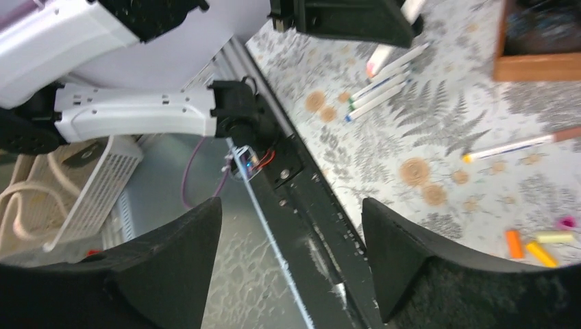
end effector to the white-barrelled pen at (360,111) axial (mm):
288
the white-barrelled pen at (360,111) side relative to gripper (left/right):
right
